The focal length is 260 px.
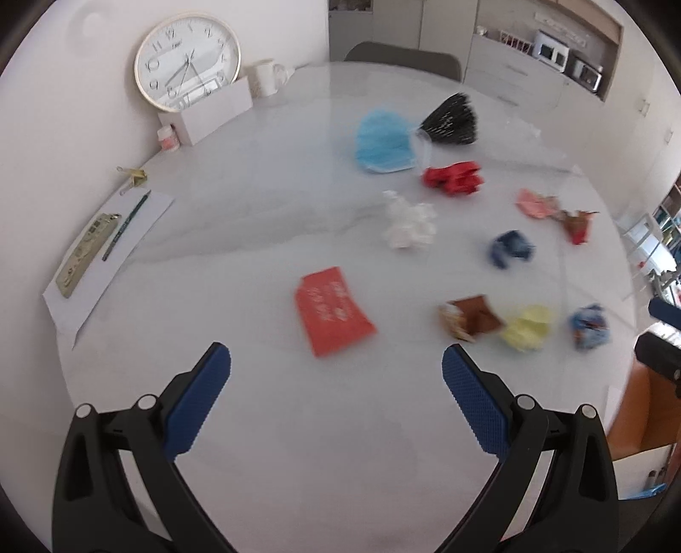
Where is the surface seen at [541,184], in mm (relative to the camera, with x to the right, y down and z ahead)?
(409, -184, 374)

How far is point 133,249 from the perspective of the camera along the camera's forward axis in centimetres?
29.2

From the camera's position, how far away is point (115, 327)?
23.2cm

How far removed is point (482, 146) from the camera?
0.419 metres

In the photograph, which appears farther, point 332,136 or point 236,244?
point 332,136

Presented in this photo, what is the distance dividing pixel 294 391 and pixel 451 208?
289mm

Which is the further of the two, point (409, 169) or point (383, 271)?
point (409, 169)

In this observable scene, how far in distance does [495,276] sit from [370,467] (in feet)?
0.793

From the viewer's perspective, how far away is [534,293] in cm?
25.4

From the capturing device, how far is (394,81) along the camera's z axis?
0.612 m

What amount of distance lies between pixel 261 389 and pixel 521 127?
860 mm

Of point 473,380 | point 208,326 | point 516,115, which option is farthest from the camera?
point 516,115

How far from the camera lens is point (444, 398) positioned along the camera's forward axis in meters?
0.202

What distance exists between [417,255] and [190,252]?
0.878 ft

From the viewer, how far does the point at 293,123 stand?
0.439m

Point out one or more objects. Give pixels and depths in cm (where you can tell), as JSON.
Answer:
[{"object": "wall clock", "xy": [187, 62]}, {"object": "white tissue wad", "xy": [410, 220], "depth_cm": 26.6}, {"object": "blue face mask", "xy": [385, 143], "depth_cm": 32.4}, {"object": "phone", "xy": [87, 251]}, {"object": "red crumpled wrapper", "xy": [454, 178], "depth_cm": 29.4}, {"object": "yellow paper wad", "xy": [530, 328], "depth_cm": 20.5}]

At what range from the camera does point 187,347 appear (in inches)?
8.90

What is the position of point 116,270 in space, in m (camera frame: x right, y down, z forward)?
(-0.311, -0.011, 0.274)
